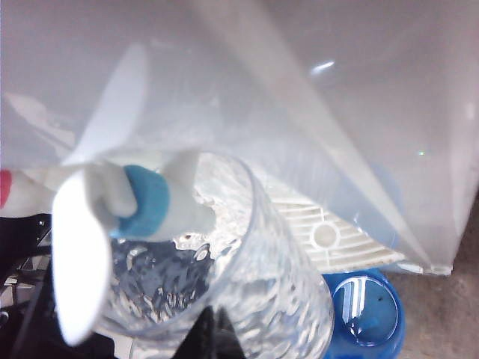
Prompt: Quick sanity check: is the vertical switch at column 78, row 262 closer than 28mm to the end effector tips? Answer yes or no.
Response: no

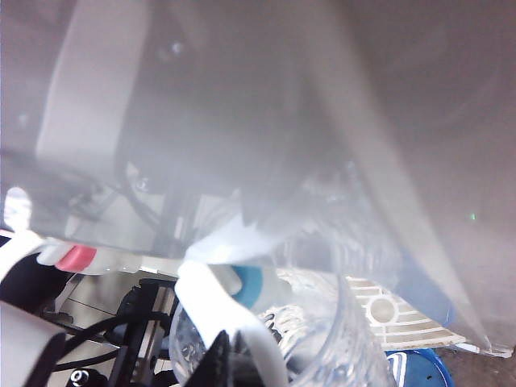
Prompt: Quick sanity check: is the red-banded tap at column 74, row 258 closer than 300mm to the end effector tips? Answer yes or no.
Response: yes

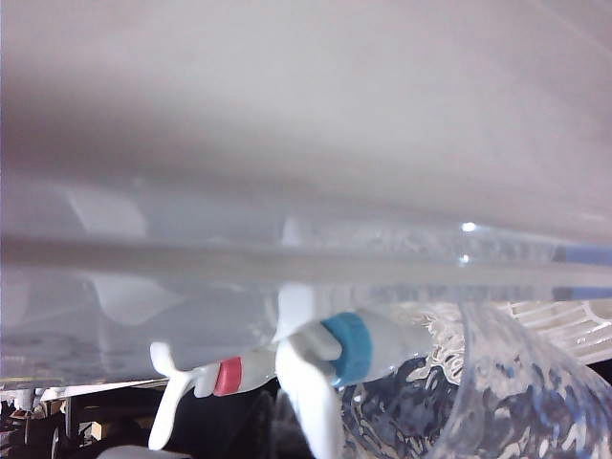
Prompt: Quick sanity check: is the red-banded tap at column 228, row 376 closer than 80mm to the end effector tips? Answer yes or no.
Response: no

